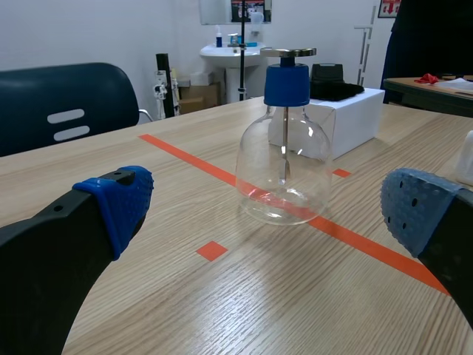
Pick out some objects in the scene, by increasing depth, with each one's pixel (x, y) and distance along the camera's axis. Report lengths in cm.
clear glass bottle: [284, 173], 24.3 cm
cardboard box: [349, 123], 40.7 cm
black fuzzy object: [326, 91], 41.3 cm
white box: [358, 117], 42.0 cm
dark blue chair: [40, 107], 78.9 cm
white sink: [224, 57], 217.8 cm
cardboard box: [189, 105], 243.2 cm
white box: [199, 78], 254.4 cm
white plastic container: [256, 18], 255.7 cm
cardboard box: [211, 95], 263.5 cm

